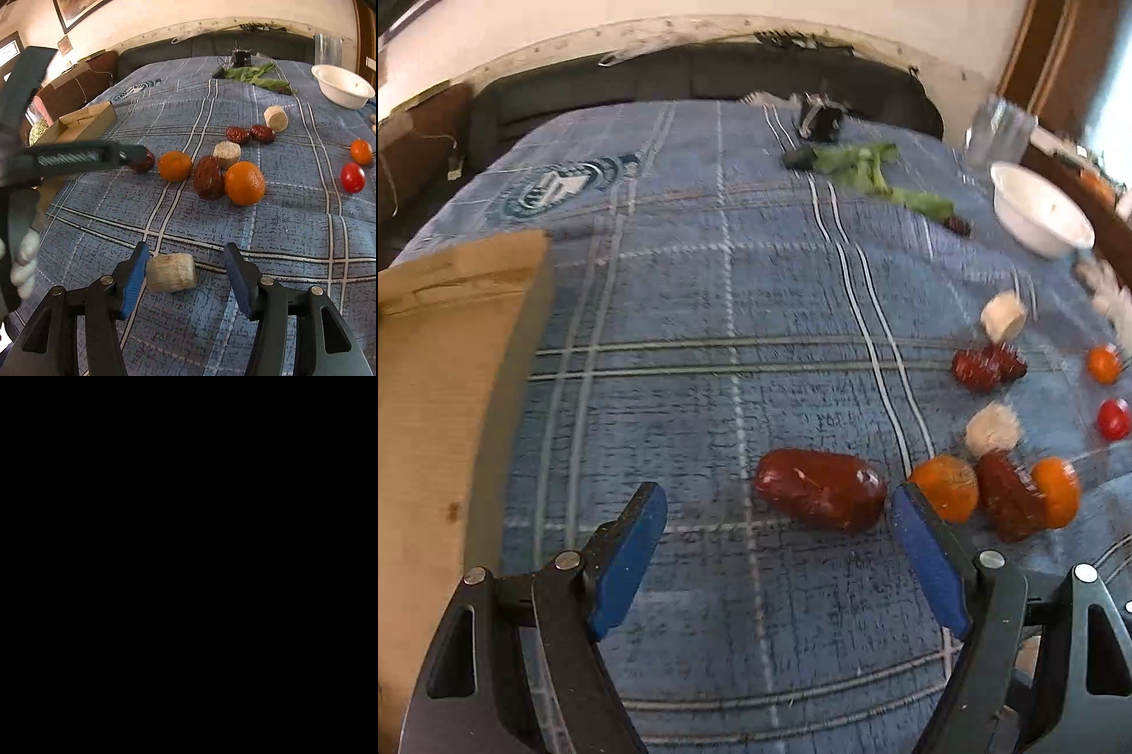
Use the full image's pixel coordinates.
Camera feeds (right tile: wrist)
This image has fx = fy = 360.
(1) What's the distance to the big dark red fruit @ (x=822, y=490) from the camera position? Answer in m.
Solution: Around 0.111 m.
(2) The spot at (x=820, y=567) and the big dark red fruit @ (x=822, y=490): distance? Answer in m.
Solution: Around 0.033 m.
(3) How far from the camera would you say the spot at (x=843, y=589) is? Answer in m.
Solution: Around 0.112 m.
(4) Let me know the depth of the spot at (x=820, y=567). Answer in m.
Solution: Around 0.116 m.
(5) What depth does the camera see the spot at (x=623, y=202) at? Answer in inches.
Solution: Around 9.4 in.
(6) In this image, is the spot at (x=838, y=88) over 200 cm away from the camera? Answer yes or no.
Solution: No.
